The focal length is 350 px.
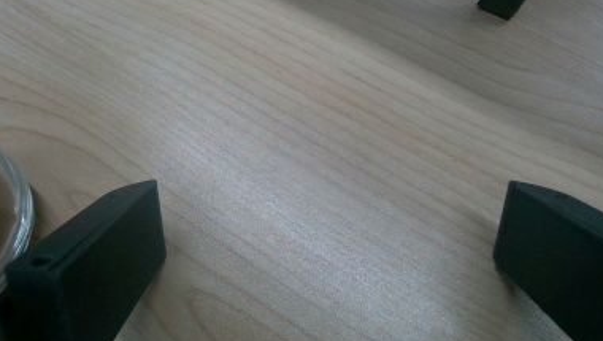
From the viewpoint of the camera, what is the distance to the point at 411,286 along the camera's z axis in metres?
0.097

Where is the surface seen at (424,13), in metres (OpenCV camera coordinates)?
(0.053, -0.068, 0.149)

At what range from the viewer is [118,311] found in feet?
0.224

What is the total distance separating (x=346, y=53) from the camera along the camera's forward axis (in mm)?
138

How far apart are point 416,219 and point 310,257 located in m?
0.035

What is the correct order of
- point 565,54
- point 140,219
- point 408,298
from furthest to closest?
point 565,54
point 408,298
point 140,219

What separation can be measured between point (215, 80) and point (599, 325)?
0.128 meters

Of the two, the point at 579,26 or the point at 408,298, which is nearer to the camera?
the point at 408,298

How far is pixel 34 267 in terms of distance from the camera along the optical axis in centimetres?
5.3

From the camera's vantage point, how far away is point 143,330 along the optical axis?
0.302 feet

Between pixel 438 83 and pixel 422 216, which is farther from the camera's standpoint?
pixel 438 83

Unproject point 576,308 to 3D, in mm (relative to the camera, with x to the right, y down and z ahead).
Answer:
(52, 26, 65)

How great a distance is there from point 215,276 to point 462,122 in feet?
0.321

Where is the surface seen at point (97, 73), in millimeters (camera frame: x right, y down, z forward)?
(-80, -38, 134)

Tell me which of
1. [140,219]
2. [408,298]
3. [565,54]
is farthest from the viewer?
[565,54]

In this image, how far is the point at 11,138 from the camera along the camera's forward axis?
120 mm

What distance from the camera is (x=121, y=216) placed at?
6.8cm

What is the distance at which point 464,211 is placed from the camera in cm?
10.7

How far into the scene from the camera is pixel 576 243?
0.211 ft

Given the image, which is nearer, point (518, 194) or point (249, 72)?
point (518, 194)

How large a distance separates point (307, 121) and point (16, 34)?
13.2cm

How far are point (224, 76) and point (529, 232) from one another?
0.110 meters
